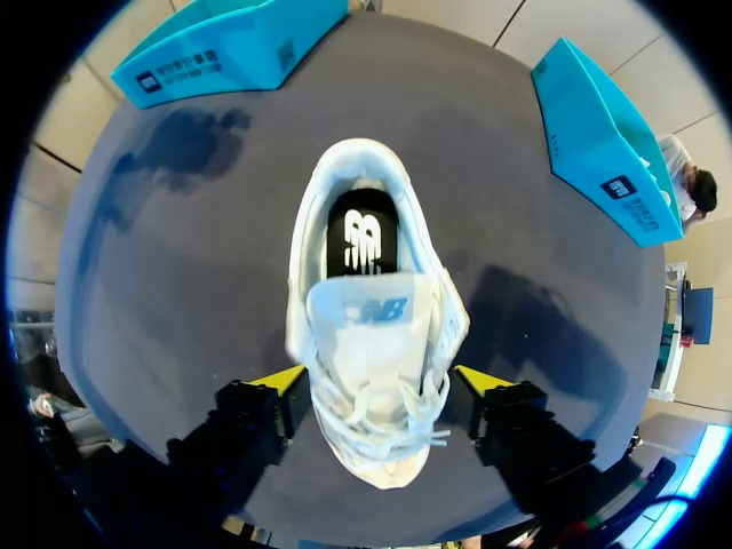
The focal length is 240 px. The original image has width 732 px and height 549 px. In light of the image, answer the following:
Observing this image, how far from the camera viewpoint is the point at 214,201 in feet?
0.69

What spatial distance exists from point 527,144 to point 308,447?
19.20 inches

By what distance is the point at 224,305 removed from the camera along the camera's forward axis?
206 mm

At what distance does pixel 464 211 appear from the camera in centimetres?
24.4

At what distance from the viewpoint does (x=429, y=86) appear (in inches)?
9.92

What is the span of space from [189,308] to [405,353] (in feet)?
0.77

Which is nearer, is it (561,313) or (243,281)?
(243,281)

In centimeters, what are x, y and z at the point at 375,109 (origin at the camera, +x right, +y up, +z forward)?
(-0.8, 20.9, 23.9)

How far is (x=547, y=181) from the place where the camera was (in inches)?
10.48

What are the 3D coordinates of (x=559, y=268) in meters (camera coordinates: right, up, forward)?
(0.237, 0.018, 0.259)

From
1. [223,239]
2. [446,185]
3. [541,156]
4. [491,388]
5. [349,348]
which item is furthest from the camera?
[541,156]

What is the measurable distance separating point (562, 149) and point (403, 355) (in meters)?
0.37

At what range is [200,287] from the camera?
203 mm

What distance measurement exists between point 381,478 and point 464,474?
0.520 ft

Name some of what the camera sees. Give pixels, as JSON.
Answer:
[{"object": "tongue", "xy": [376, 315]}, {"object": "laces", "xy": [386, 438]}, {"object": "black insole", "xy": [363, 240]}]

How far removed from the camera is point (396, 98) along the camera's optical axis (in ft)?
0.80

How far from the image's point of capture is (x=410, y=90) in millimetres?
247

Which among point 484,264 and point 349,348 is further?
point 484,264
